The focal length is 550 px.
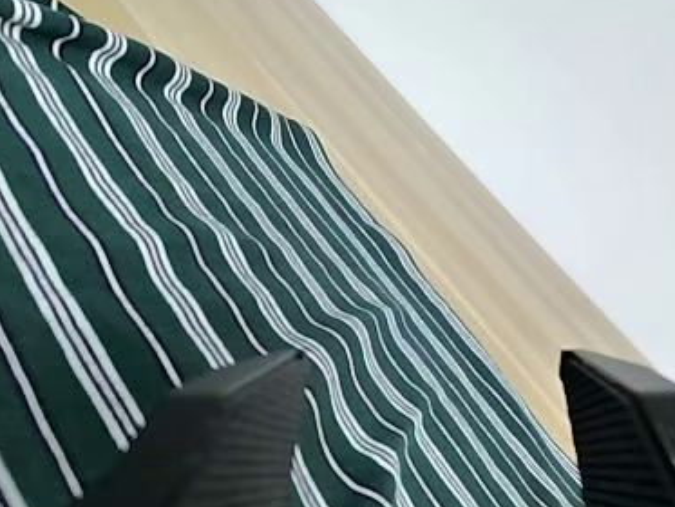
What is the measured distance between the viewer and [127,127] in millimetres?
261

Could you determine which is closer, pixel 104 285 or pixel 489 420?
pixel 104 285

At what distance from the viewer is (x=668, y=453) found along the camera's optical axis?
59 millimetres

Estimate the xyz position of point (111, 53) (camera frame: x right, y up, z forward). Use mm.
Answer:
(-106, 93, 286)

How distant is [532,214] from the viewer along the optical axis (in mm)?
614

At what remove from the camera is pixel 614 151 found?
22.46 inches

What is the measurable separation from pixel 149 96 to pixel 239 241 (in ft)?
0.297

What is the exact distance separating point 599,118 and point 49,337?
0.573 metres

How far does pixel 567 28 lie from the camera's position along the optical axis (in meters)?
0.591

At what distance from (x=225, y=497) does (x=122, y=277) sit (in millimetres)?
136

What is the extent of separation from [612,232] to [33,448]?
1.890ft

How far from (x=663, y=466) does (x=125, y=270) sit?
0.575 ft

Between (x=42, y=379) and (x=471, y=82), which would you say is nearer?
(x=42, y=379)

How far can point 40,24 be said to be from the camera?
262mm

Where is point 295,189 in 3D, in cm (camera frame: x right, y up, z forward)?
(-2.4, 3.7, 33.7)

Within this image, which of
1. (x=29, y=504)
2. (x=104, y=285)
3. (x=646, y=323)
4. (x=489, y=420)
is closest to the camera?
(x=29, y=504)

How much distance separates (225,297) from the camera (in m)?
0.219

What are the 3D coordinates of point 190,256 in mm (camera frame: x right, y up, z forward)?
(-58, -2, 225)

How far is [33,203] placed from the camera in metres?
0.190

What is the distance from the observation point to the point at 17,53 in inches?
9.61

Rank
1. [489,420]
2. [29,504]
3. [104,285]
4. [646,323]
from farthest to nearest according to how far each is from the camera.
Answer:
[646,323] → [489,420] → [104,285] → [29,504]

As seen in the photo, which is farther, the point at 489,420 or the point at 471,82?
the point at 471,82

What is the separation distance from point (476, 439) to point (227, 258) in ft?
0.501
